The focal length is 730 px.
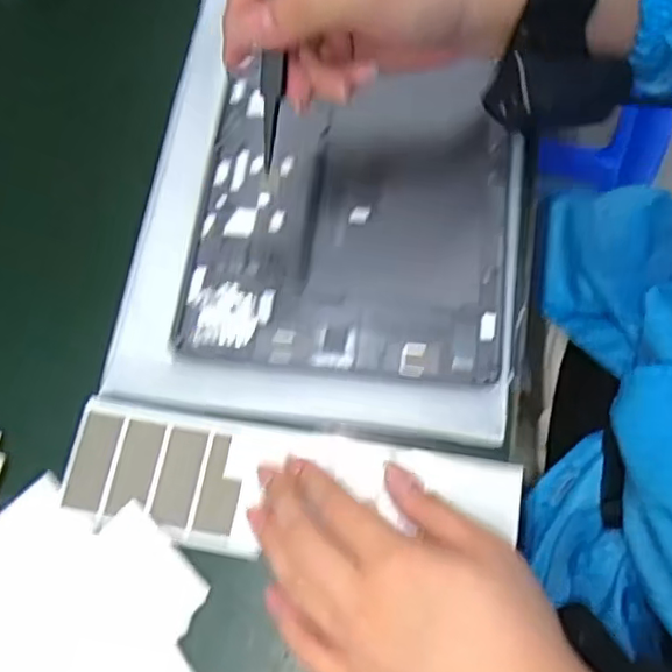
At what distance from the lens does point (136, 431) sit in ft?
1.233

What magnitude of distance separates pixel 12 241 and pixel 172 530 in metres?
0.199

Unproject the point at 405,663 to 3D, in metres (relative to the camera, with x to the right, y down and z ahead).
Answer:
(0.027, 0.127, 0.293)

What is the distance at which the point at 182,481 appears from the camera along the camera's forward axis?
1.202 ft

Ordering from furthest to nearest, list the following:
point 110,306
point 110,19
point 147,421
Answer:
point 110,19 > point 110,306 > point 147,421

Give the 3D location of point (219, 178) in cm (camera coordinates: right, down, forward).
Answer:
(-6.6, -9.0, 41.6)

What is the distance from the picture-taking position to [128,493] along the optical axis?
368 mm

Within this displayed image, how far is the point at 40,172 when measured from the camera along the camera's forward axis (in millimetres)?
440

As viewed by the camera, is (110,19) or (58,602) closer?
(58,602)

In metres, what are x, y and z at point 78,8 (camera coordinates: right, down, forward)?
(-0.171, -0.217, 0.478)

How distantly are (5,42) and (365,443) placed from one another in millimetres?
337

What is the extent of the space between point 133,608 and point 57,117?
0.951ft

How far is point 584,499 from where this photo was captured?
17.22 inches

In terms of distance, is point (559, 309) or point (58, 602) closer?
point (58, 602)

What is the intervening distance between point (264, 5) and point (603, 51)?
0.552ft

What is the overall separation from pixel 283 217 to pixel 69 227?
0.450 feet

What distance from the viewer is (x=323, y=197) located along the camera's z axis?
1.331 feet

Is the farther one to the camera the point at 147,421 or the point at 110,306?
the point at 110,306

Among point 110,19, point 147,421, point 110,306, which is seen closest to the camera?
point 147,421

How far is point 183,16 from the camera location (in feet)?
1.578

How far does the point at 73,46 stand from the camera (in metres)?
0.469

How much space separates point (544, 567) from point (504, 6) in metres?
0.320

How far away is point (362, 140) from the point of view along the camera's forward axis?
1.411 feet
